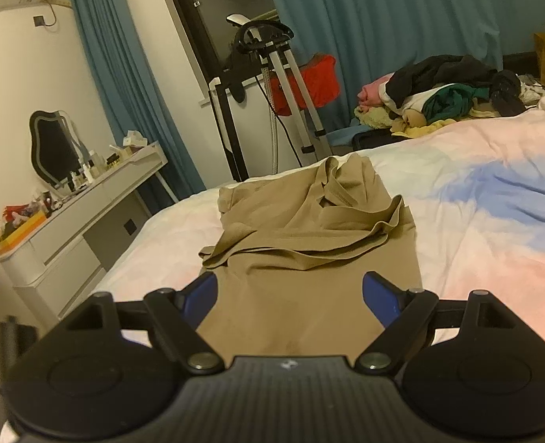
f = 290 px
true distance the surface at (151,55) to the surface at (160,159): 0.7 meters
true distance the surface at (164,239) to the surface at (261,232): 0.3 meters
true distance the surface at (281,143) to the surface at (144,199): 1.0 meters
